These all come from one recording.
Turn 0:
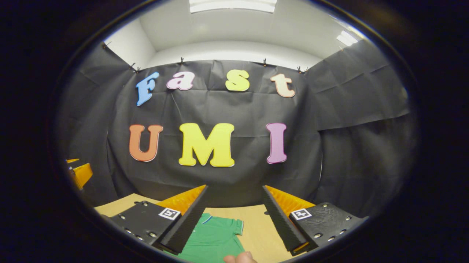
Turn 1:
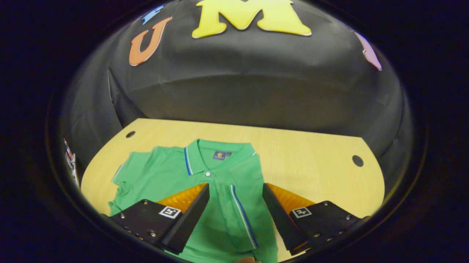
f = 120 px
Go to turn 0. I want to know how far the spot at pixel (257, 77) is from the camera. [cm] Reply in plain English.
About 101.5 cm.
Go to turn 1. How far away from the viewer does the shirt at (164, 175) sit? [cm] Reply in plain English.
The depth is 22.0 cm.
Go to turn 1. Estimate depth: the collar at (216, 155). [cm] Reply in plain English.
27.8 cm or so.
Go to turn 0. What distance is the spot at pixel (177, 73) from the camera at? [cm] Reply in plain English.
88.5 cm, roughly.
